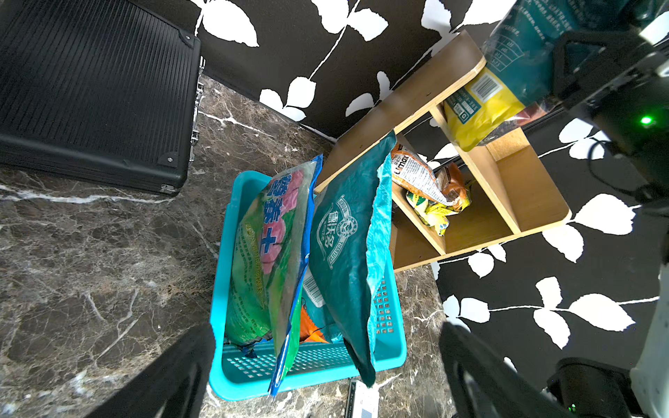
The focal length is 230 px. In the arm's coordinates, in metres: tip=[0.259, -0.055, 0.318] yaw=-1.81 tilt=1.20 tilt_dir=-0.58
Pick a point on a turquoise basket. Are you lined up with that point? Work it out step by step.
Turquoise basket: pixel (240, 376)
Where the gripper would land if lowered straight down: (167, 363)
Error right in the image ≈ 0.058 m
Error up in the image ≈ -0.013 m
Image right, in the arm's axes = (cos(yaw), sin(yaw)) = (cos(-1.81), sin(-1.81)) = (-0.237, -0.972)
Image up, in the arm's axes = (-sin(yaw), cos(yaw)) = (0.972, -0.237)
Move = error right * image right + error up * image up = 0.058 * (-0.237, -0.972) + (-0.013) * (0.972, -0.237) = (-0.026, -0.053) m
Goal = tip + move = (0.259, -0.055) + (-0.026, -0.053) = (0.233, -0.108) m
Length of the move = sqrt((-0.026)^2 + (-0.053)^2) = 0.059 m
Lined up (within 0.02 m)? 0.059 >= 0.02, so no
